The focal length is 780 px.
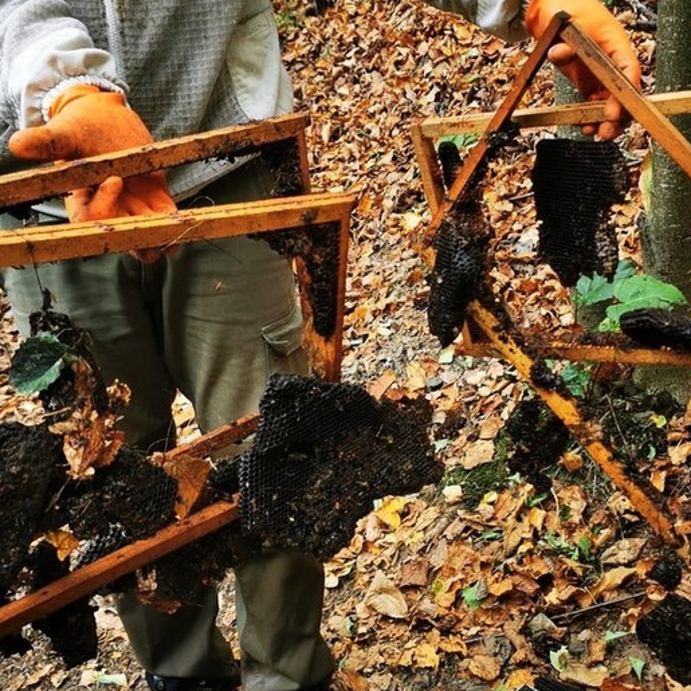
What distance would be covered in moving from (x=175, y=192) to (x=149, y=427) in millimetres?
787

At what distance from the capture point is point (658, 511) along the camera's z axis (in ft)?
5.86

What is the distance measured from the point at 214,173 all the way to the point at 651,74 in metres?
3.50

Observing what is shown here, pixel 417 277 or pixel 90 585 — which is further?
pixel 417 277

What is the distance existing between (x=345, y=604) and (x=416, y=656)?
51cm

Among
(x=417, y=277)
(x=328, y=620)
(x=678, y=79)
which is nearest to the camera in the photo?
(x=678, y=79)

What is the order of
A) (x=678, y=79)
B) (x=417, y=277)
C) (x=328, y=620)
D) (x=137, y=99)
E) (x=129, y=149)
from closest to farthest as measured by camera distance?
(x=129, y=149), (x=137, y=99), (x=678, y=79), (x=328, y=620), (x=417, y=277)

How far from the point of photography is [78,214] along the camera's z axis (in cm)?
179

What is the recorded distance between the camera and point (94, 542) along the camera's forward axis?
1.85 metres

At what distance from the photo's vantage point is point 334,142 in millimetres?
7319

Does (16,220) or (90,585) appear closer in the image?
(90,585)

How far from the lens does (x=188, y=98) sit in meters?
2.21

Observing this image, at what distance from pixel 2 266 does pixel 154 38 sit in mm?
968

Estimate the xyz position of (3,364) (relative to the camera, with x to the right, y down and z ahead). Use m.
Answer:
(-3.05, 0.17, 7.01)

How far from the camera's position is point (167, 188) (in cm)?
206

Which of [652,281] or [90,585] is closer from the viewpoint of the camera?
[90,585]

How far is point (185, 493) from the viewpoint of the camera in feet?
6.01

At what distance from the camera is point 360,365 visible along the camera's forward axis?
4.91 metres

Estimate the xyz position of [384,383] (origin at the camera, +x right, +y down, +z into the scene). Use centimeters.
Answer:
(23, 22, 455)

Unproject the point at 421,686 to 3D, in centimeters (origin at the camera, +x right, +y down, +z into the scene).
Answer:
(29, 131, 293)

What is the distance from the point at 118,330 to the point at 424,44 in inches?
214

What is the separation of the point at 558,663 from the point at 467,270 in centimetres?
173

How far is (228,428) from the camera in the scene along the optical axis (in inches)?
80.6
